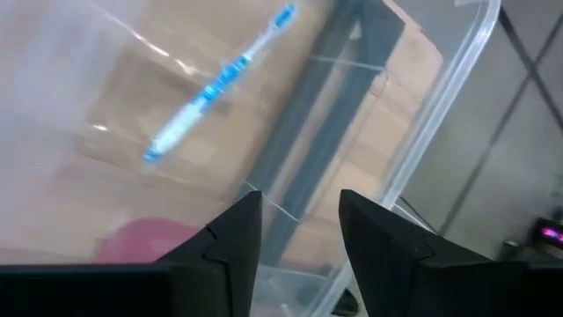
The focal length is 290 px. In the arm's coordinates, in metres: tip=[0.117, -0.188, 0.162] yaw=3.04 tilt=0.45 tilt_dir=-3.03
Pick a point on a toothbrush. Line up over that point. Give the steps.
Toothbrush: at (192, 113)
Spot straight below the gripper: (210, 130)
Gap right in the picture ≈ -0.016 m
Gap up in the picture ≈ 0.016 m
Picture right, in the arm's axes = (cos(yaw), sin(yaw)) = (cos(3.04), sin(3.04)) = (-0.995, 0.101)
Picture up, in the arm's axes = (-sin(yaw), cos(yaw)) = (-0.101, -0.995)
Move = gap right × picture right + gap up × picture up = -0.016 × (-0.995, 0.101) + 0.016 × (-0.101, -0.995) = (0.014, -0.018) m
Goal = tip + move = (0.117, -0.188) + (0.014, -0.018) = (0.131, -0.206) m
Distance to move = √(0.014² + (-0.018)²) = 0.023 m
Lined up before moving (within 0.02 m)? 0.023 ≥ 0.02, so no
